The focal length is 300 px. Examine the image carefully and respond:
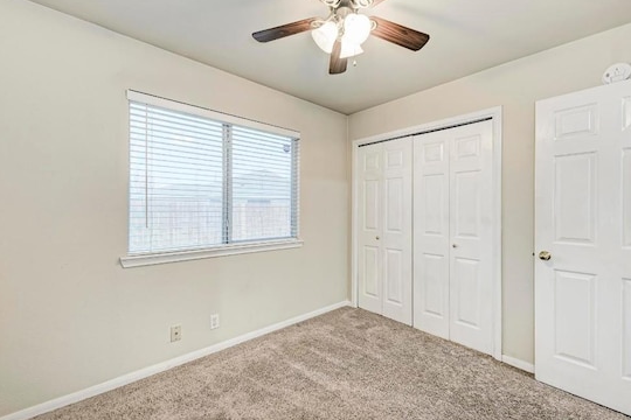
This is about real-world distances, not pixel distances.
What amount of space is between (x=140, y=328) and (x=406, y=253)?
7.93 ft

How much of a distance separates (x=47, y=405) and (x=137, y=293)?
738mm

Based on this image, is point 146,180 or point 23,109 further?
point 146,180

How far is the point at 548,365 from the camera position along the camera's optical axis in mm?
2046

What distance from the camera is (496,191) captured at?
2.41 meters

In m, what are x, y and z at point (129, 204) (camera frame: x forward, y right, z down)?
(2.21, -1.31, -0.04)

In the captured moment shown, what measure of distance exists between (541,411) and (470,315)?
34.4 inches

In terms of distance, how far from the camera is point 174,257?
7.88 feet

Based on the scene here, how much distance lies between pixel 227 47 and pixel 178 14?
1.33 feet

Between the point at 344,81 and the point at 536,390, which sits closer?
the point at 536,390

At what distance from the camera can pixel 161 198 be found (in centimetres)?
237

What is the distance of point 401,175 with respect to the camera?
317cm

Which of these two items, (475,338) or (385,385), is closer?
(385,385)

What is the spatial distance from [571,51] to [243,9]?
224 centimetres

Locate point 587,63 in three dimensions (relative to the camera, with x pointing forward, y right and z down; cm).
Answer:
(194, 186, -100)

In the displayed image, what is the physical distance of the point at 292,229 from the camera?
10.7 ft

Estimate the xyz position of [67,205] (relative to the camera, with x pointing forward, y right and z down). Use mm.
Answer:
(1984, -1546, -27)

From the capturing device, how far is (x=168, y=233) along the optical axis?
2410 millimetres

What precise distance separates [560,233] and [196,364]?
2.85 meters

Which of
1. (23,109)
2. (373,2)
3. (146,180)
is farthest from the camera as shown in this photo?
(146,180)

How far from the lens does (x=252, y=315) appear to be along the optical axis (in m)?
2.87

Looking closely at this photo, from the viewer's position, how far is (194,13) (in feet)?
6.17

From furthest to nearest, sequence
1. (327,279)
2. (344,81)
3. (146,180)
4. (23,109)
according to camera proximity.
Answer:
(327,279), (344,81), (146,180), (23,109)
